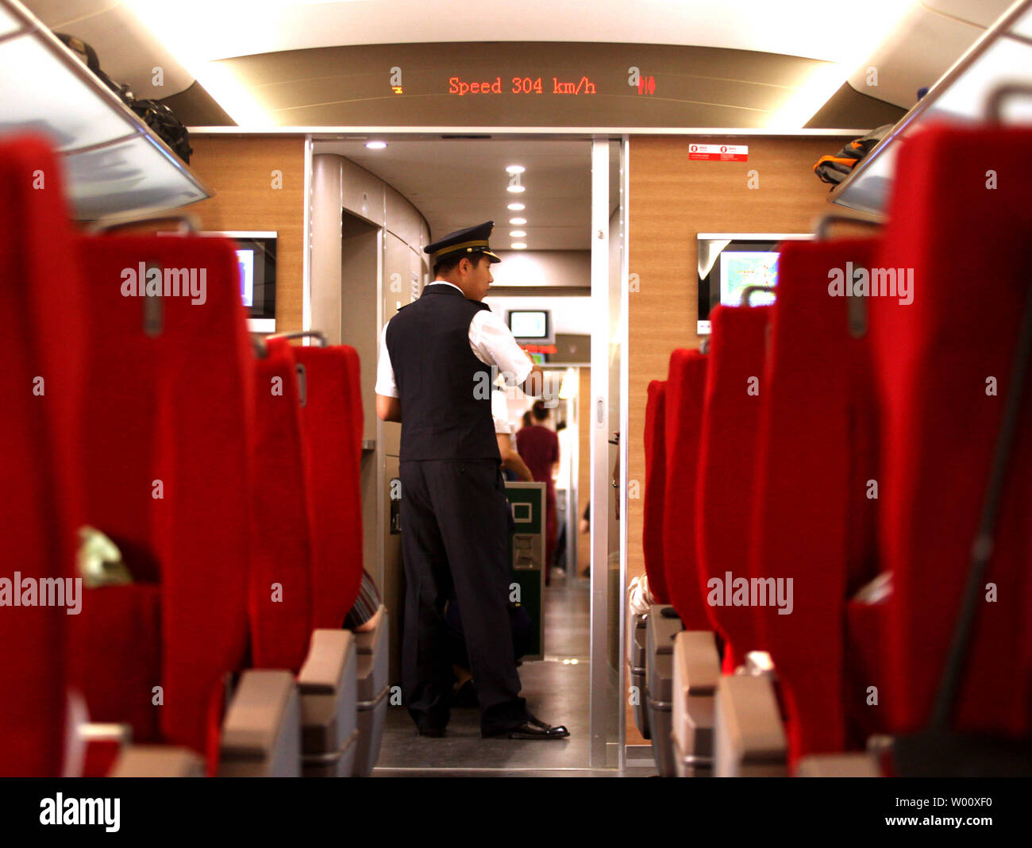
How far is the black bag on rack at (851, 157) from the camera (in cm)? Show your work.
Endpoints: (889, 124), (829, 184)
Physical span ≈ 36.7 cm
Span in pixels = √((889 - 829)² + (184 - 124)²) = 85 px
Focal length ≈ 870 px
Distance from the camera = focal length × physical span / span in pixels = 870 × 36.7 / 85 = 375.6 cm
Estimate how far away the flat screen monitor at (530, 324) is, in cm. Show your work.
Endpoints: (507, 325), (551, 325)
Physical span ≈ 35.6 cm
Span in pixels = 551 - 507 = 44 px
Distance from the camera = focal length × physical span / span in pixels = 870 × 35.6 / 44 = 703.9 cm
